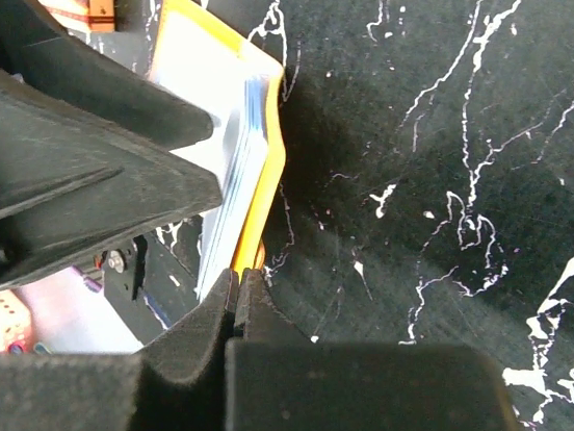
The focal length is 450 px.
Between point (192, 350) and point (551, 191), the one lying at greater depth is point (551, 191).
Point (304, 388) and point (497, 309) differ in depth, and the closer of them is point (304, 388).
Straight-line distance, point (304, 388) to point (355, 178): 0.160 metres.
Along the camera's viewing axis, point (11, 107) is 0.125 metres out.
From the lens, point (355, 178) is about 0.188 metres away.
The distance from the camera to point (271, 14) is 0.194 metres.
